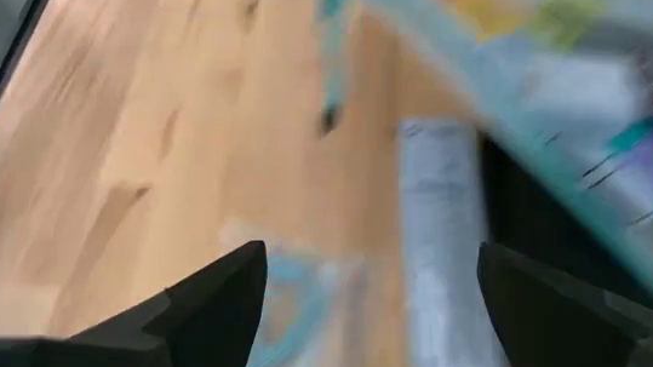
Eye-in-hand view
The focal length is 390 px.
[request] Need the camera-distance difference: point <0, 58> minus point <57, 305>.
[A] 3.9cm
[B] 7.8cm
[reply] [B] 7.8cm
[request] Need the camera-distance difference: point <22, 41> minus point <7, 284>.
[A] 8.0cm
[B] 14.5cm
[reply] [A] 8.0cm
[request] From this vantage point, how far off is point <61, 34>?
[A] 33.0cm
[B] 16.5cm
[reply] [A] 33.0cm
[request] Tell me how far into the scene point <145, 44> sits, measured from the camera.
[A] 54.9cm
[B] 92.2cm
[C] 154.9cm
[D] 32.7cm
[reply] [D] 32.7cm
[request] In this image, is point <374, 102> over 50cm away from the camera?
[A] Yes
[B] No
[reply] [B] No
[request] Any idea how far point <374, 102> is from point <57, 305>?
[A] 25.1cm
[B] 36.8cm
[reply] [A] 25.1cm
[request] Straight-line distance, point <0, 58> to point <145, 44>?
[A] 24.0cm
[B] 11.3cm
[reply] [B] 11.3cm
